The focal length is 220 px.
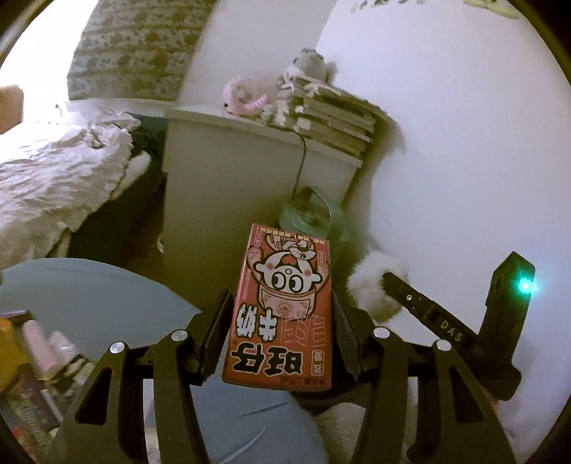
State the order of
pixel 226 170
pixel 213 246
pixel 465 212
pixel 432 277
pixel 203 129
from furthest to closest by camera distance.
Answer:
1. pixel 213 246
2. pixel 226 170
3. pixel 203 129
4. pixel 432 277
5. pixel 465 212

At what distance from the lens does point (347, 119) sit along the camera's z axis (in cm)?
55.3

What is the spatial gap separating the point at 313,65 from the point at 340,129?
725mm

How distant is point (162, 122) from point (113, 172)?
75.7cm

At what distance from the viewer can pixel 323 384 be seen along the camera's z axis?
79 millimetres

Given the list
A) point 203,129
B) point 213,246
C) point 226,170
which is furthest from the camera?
point 213,246

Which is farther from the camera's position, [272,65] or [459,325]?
[272,65]

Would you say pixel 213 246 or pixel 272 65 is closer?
pixel 213 246

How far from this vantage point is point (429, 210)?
439 millimetres

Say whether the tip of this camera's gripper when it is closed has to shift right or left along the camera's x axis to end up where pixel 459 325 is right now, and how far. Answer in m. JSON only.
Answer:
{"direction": "right", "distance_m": 0.127}

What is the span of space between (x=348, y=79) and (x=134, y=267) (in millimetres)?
1349

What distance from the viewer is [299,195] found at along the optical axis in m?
0.644

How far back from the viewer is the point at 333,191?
694 millimetres

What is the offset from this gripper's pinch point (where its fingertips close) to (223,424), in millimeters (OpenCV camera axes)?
(-55, 146, 22)

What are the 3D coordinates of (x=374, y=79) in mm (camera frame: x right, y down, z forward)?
(361, -621, 630)

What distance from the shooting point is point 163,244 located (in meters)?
0.661

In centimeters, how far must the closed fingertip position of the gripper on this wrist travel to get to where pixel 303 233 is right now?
38.7

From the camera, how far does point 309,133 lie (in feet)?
1.925

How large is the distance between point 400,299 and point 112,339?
12.01 inches

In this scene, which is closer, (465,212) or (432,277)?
(465,212)

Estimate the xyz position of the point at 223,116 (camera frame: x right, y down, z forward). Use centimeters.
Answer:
(-14.7, -31.1, 48.5)

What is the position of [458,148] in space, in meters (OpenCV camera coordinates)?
(0.411, -0.210, 0.355)

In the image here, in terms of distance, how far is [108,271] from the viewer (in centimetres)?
24.4

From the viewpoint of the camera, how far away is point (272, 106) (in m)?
0.785

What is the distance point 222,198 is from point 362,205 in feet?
1.434

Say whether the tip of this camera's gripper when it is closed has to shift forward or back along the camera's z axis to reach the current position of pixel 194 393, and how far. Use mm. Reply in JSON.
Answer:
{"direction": "forward", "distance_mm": 41}

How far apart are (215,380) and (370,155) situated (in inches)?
28.78
